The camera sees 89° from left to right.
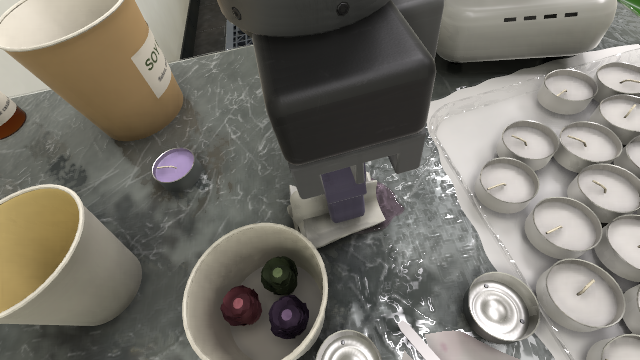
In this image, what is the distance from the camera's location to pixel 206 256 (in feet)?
0.613

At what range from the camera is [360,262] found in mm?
223

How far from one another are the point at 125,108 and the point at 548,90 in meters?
0.352

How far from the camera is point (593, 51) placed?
298 millimetres

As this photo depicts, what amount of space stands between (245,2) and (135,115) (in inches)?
9.94

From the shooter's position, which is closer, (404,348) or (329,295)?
(404,348)

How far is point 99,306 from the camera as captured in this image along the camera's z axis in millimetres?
205

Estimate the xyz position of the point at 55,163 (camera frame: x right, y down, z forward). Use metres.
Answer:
(-0.257, -0.016, 0.320)

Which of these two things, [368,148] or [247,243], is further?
[247,243]

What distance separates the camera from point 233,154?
0.293 meters

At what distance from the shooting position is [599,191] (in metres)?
0.215

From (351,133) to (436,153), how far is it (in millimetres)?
185

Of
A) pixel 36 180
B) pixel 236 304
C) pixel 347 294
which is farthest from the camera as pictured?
pixel 36 180

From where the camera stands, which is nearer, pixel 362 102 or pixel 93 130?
pixel 362 102

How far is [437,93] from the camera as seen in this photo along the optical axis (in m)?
0.299

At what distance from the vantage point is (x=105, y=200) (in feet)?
0.935

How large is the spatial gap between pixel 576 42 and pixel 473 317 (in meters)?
0.240

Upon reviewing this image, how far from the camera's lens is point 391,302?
0.676 ft

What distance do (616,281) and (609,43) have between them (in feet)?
0.765

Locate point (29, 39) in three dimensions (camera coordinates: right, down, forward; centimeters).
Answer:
(-24.7, -11.9, 27.9)

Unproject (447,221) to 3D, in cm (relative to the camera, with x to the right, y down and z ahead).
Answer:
(8.9, 2.9, 23.0)

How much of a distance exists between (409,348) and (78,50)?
0.300 m

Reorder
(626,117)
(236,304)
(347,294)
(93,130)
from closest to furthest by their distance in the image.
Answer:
(236,304) < (347,294) < (626,117) < (93,130)
